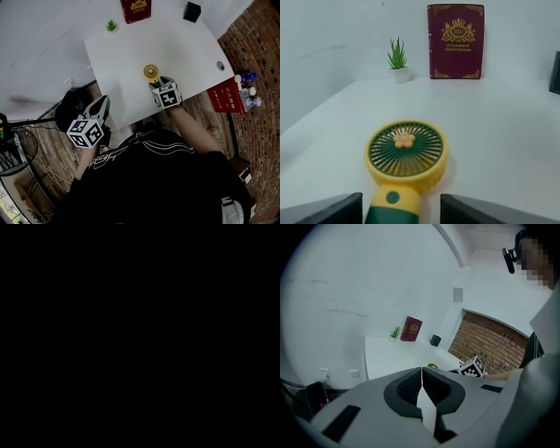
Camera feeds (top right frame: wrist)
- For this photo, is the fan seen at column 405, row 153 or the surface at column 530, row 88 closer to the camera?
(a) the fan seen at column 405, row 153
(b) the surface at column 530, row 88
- (a)
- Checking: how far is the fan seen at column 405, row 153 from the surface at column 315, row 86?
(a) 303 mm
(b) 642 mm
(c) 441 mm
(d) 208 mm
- (b)
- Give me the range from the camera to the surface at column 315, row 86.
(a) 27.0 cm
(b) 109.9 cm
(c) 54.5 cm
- (c)
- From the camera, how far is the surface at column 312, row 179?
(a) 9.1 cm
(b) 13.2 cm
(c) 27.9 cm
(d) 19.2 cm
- (b)
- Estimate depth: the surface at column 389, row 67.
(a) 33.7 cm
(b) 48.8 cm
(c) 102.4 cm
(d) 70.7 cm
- (b)
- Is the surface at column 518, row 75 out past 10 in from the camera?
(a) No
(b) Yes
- (b)
